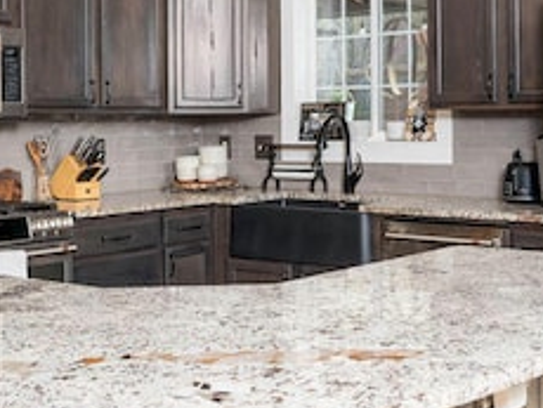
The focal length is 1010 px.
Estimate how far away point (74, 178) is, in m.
5.00
